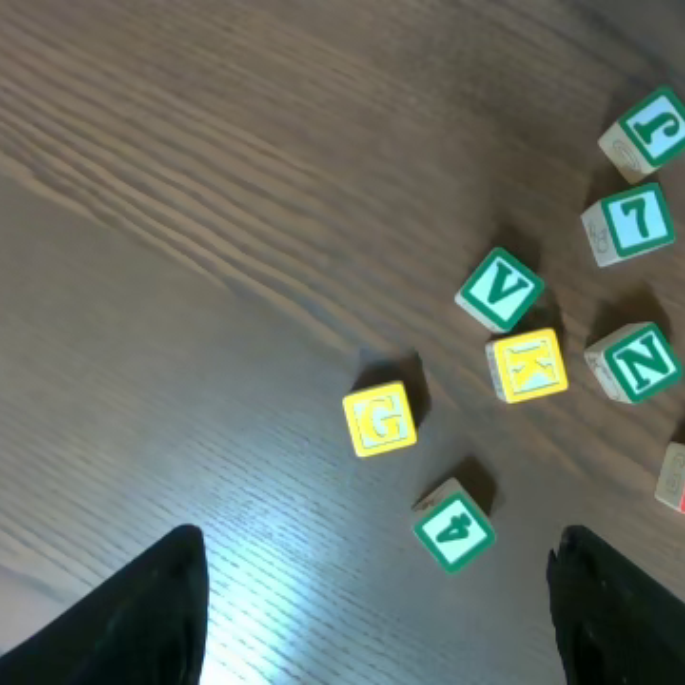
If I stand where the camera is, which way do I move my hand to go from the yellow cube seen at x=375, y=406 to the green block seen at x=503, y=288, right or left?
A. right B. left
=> A
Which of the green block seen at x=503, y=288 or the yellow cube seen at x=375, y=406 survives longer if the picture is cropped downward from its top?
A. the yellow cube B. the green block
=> A
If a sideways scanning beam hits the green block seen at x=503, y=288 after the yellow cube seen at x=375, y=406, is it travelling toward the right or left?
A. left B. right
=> B
